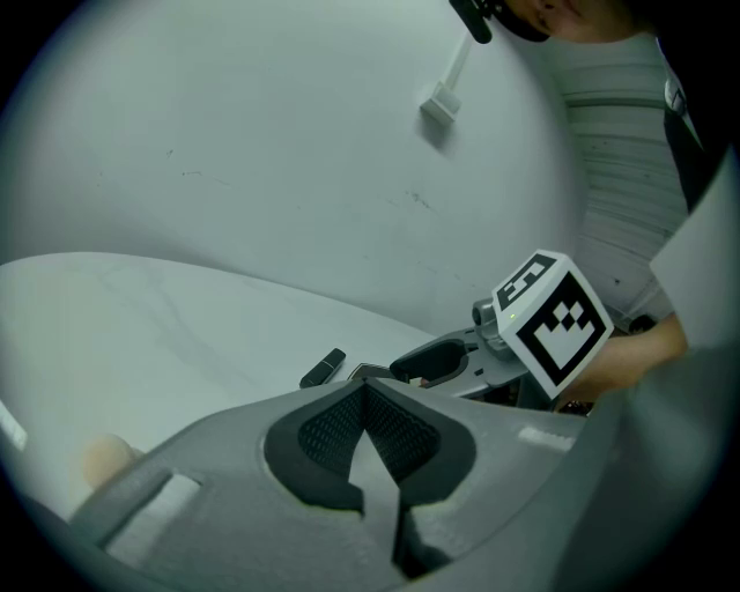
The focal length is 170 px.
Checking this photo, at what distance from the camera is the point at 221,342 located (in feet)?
0.564

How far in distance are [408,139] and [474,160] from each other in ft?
0.803

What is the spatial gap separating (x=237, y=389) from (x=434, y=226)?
0.537m

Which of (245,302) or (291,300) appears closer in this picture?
(245,302)

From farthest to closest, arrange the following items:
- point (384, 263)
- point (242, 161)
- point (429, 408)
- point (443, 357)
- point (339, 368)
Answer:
point (384, 263) → point (242, 161) → point (339, 368) → point (443, 357) → point (429, 408)

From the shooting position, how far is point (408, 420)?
0.208ft

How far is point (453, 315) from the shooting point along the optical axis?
2.119 ft

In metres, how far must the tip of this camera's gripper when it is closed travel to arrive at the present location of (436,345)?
0.100

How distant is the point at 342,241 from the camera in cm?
39.7

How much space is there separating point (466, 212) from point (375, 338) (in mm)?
474

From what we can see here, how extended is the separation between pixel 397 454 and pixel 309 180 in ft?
1.410

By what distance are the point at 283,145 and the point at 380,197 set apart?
243 mm

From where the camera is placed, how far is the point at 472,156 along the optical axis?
406 mm

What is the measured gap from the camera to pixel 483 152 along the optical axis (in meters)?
0.411

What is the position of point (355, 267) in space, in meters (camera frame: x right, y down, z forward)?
(-0.033, -0.067, 0.433)

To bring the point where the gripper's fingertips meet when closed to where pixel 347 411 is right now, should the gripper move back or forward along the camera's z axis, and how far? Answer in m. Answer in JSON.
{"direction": "back", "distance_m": 0.030}

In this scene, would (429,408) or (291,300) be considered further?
(291,300)

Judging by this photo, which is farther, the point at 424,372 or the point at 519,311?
the point at 424,372

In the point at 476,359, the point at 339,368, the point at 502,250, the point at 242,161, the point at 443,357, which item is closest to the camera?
the point at 476,359

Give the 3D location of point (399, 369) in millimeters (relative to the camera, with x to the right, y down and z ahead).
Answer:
(37, 91, 200)

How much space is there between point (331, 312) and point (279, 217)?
0.765ft

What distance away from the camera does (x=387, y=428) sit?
0.251ft

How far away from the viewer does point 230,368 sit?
15.1 cm

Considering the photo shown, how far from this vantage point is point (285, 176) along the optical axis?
0.300 m

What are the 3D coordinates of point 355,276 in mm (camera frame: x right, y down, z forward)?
(-33, -44, 442)

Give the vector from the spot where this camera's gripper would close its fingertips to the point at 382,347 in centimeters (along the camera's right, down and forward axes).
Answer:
(1.8, 5.0, 21.9)

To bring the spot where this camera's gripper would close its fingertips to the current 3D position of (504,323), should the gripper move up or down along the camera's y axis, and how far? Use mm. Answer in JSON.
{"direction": "up", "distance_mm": 37}
